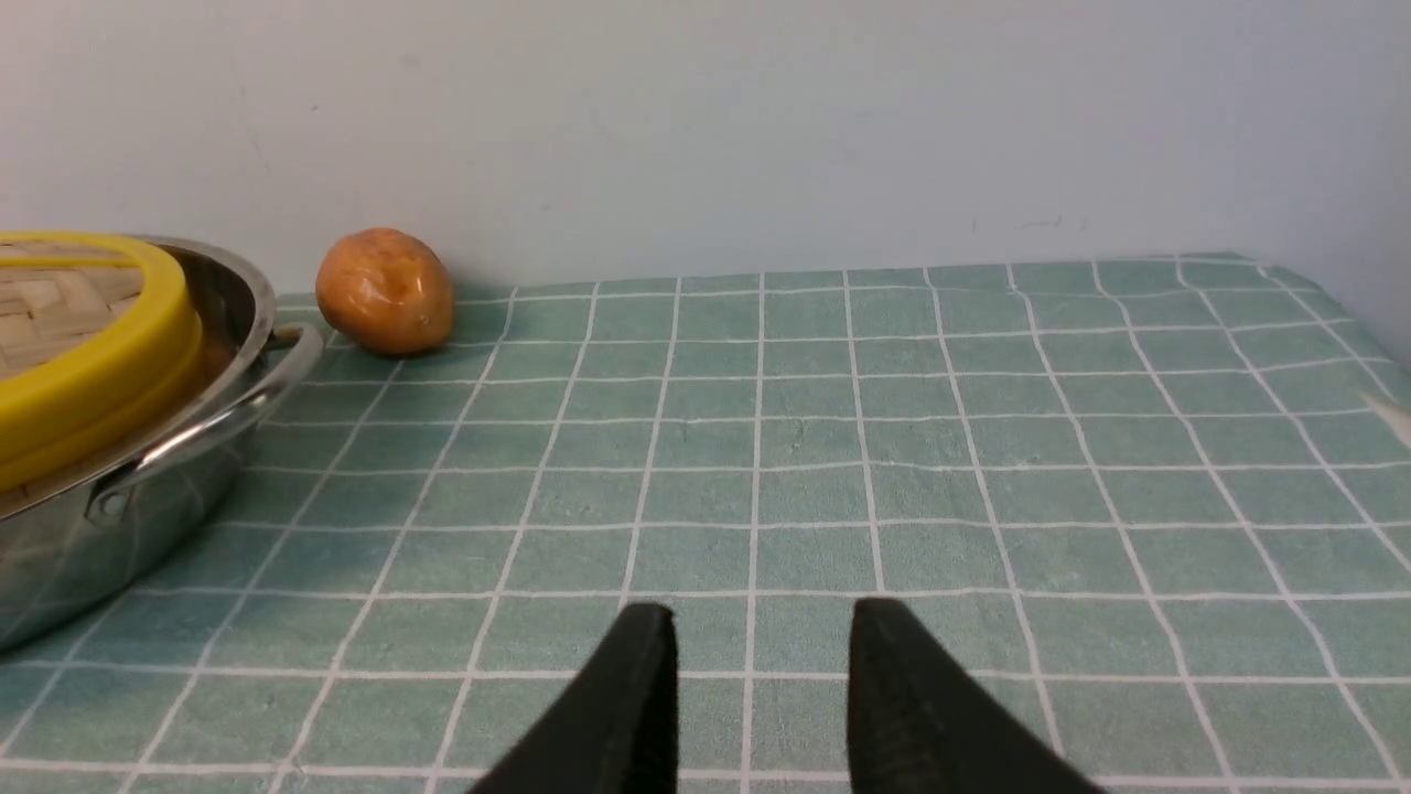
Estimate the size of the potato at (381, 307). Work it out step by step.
Actual size ≈ 6.4 cm
Endpoints: (362, 346), (416, 238)
Apparent size = √((416 - 362)² + (346 - 238)²) = 121 px
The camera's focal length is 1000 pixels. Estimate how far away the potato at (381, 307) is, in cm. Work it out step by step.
Depth = focal length · actual size / apparent size = 1000 · 6.4 / 121 = 52.9 cm
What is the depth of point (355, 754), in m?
0.315
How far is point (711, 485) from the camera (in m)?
0.419
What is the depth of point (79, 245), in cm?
44.1
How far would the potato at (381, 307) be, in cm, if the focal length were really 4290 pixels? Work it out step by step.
Depth = focal length · actual size / apparent size = 4290 · 6.4 / 121 = 226.9 cm
